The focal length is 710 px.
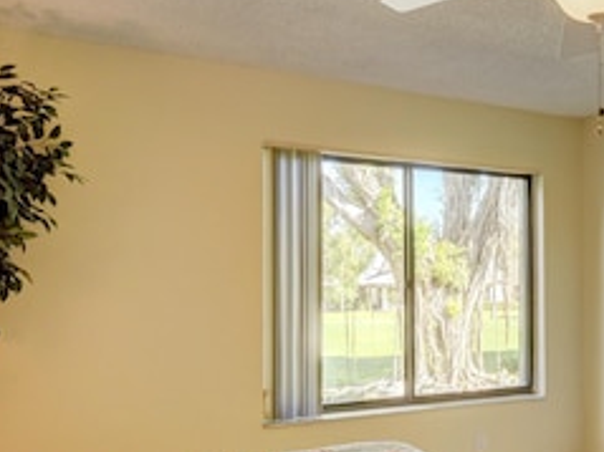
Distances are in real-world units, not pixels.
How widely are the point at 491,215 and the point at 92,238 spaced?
7.71ft

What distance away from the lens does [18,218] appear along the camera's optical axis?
331 cm

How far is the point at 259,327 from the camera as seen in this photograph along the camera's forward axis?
4055 mm

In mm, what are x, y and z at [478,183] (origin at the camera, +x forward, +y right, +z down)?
(4653, 1179, -288)

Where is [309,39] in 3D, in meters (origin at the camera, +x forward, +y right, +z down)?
(3.64, 0.08, -0.88)

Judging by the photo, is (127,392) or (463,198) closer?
(127,392)

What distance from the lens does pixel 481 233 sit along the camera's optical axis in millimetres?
4625

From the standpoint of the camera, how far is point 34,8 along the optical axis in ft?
11.6

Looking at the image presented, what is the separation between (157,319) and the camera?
3.91 metres

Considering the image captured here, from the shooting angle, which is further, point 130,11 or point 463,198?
point 463,198

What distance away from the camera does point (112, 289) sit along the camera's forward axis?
12.7ft

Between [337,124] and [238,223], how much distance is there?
0.80m

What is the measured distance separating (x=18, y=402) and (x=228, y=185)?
1419 millimetres

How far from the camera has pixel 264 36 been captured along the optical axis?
12.0 ft

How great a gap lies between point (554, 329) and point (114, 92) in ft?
9.64

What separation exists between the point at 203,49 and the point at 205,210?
2.63ft

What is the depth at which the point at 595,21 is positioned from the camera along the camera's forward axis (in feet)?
6.16

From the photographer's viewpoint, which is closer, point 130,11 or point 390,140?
point 130,11

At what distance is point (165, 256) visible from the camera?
156 inches

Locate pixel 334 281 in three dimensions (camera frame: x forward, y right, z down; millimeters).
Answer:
(4321, 221, 337)

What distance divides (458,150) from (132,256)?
197 cm
